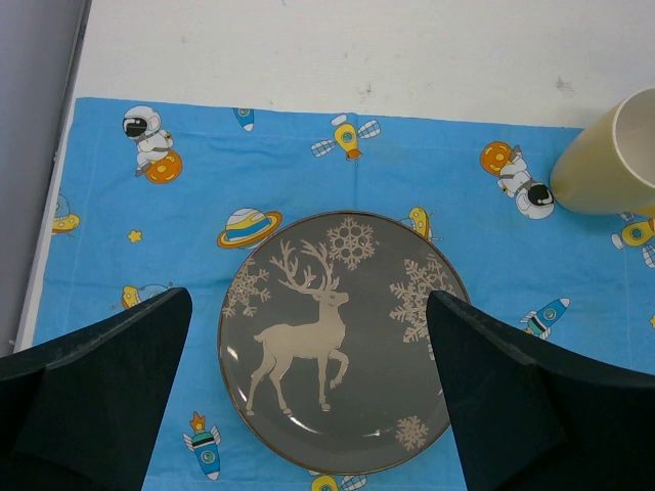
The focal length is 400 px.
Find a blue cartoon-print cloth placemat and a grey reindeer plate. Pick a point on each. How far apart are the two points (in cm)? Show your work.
Blue cartoon-print cloth placemat: at (174, 188), depth ≈ 36.6 cm
Grey reindeer plate: at (331, 375), depth ≈ 33.4 cm
Offset across the image ≈ 21.6 cm
Depth offset = 36.6 - 33.4 = 3.2 cm
Distance = √(offset across the image² + depth offset²) = √(21.6² + 3.2²) = 21.8 cm
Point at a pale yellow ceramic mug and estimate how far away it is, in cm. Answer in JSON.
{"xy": [604, 174], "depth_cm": 29.5}
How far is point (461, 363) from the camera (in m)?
0.113
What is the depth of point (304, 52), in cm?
39.5
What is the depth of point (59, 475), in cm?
7.8
